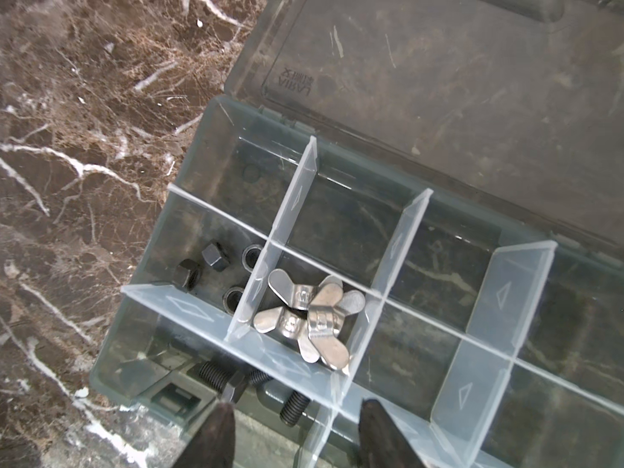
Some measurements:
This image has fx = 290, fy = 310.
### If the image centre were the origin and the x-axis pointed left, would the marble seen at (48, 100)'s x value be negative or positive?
Positive

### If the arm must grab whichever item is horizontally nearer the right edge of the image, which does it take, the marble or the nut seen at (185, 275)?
The nut

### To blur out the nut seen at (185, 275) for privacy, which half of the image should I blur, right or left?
Left

